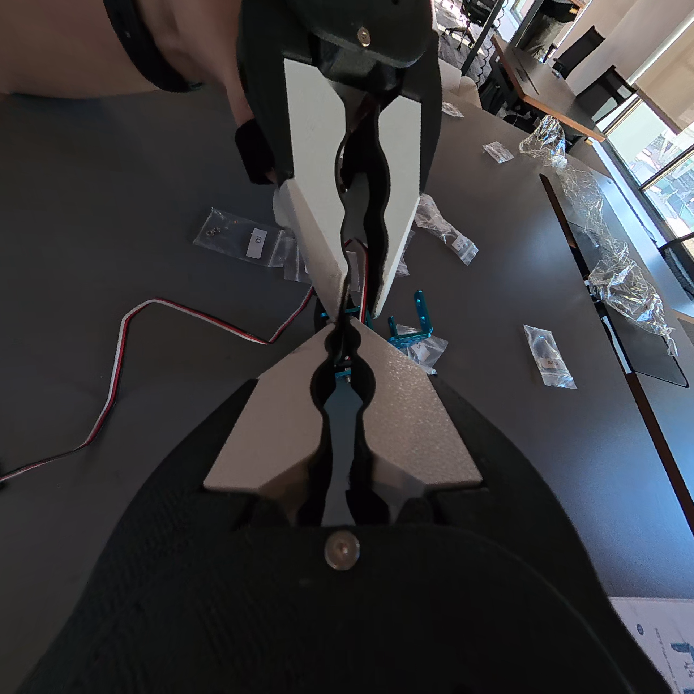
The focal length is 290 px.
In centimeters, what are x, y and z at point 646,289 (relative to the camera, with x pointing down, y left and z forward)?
(-7.9, -41.1, 40.0)

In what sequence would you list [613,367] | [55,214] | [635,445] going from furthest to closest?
[613,367] > [635,445] > [55,214]

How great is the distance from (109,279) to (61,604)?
15.6cm

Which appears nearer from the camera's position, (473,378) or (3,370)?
(3,370)

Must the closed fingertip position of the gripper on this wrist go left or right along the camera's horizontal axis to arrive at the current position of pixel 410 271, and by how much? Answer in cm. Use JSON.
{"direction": "right", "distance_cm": 6.0}

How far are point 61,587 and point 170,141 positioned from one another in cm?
29.7

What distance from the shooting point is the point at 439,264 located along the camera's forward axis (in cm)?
28.8

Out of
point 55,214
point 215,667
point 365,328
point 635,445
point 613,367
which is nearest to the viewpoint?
point 215,667

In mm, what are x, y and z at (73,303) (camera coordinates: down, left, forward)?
(-24, 152, 161)

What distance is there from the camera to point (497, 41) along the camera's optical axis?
2490 mm

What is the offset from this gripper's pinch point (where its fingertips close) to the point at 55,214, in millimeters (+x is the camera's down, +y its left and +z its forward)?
(-69, 180, 28)

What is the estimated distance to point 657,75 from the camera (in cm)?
323.9

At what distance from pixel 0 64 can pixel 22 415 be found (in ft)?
0.812

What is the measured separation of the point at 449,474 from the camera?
6.6 centimetres

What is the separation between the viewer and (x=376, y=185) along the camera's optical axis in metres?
0.144

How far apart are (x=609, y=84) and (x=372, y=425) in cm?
366.7

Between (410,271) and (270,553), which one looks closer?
(270,553)

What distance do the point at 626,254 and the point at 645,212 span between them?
417.1 centimetres

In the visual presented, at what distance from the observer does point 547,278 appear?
346 millimetres

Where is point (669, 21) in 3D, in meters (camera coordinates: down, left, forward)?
(-3.498, -3.463, 3.126)

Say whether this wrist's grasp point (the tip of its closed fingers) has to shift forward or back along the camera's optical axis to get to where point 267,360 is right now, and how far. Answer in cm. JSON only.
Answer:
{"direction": "forward", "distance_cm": 3.1}

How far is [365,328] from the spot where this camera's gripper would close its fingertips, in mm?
32

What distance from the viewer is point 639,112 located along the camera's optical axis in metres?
3.455

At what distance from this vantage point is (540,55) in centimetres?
316.7

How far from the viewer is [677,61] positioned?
308.0cm

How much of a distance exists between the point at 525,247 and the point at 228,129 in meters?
0.355
